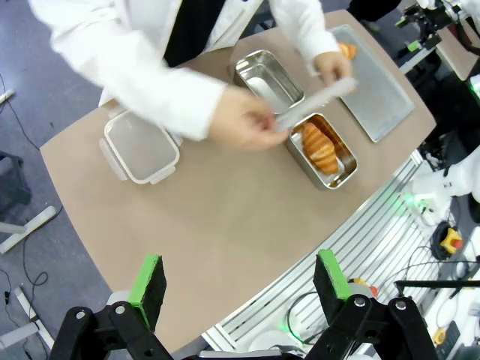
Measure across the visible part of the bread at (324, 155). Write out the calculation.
True span: about 13.7 cm
Edge pixels: (303, 130), (337, 169)
Span in pixels = sqrt((337 - 303)^2 + (169 - 130)^2) = 52 px
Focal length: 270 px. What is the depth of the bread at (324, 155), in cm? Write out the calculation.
Distance = focal length * true span / span in pixels = 270 * 13.7 / 52 = 71.1 cm
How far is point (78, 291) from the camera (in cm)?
125.0
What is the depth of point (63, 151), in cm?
57.0
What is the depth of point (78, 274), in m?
1.274
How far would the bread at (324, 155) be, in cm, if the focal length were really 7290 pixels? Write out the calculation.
Distance = focal length * true span / span in pixels = 7290 * 13.7 / 52 = 1920.6 cm
